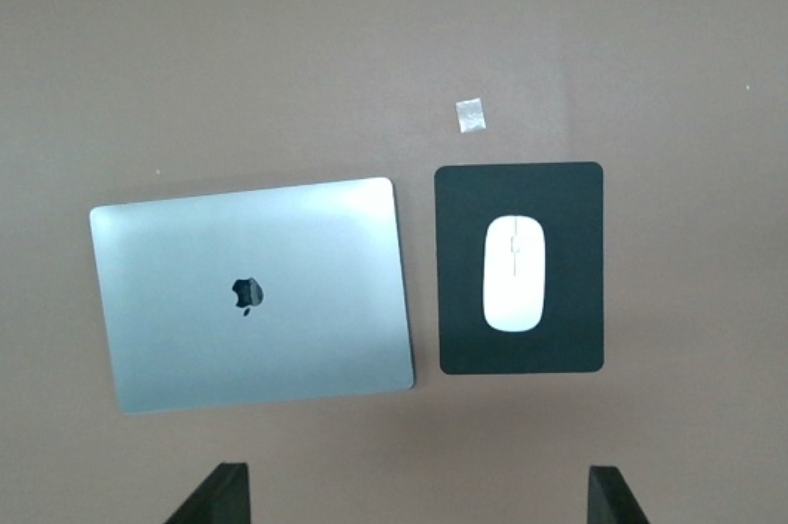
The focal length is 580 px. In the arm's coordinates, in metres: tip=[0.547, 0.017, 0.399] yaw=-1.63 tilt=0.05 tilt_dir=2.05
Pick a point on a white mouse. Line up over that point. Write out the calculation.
White mouse: pixel (513, 292)
Where the gripper would land: (464, 279)
Offset right in the picture ≈ 0.047 m
Offset up in the picture ≈ -0.010 m
Picture right, in the arm's axes = (cos(yaw), sin(yaw)) = (cos(-1.63), sin(-1.63)) = (-0.059, -0.998)
Picture up, in the arm's axes = (-sin(yaw), cos(yaw)) = (0.998, -0.059)
Move = offset right * picture right + offset up * picture up = 0.047 * (-0.059, -0.998) + (-0.010) * (0.998, -0.059) = (-0.013, -0.046) m
Goal = tip + move = (0.547, 0.017) + (-0.013, -0.046) = (0.534, -0.029) m
Length of the move = sqrt((-0.013)^2 + (-0.046)^2) = 0.048 m
Lined up to begin with (within 0.02 m)? 0.048 >= 0.02, so no
